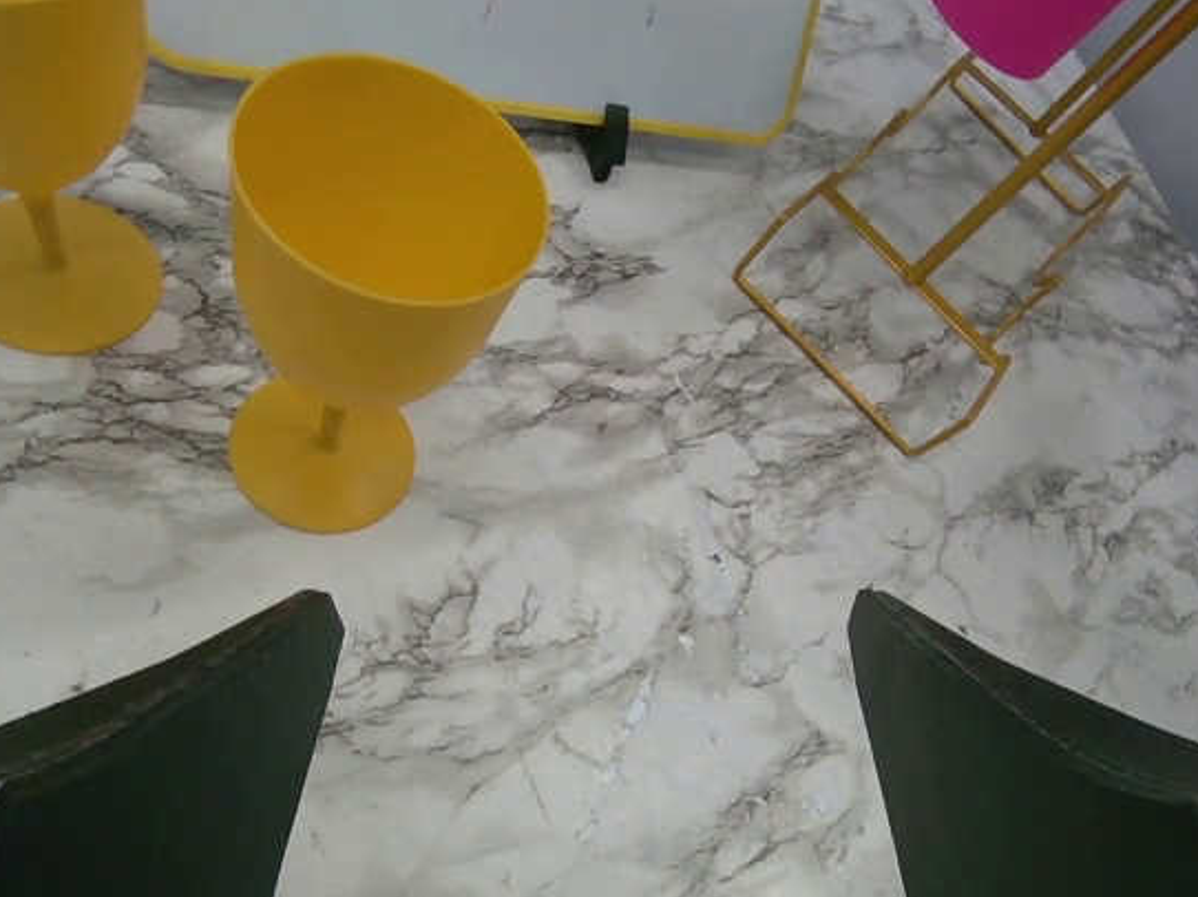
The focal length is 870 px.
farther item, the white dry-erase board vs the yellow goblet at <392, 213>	The white dry-erase board
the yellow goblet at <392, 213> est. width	7 cm
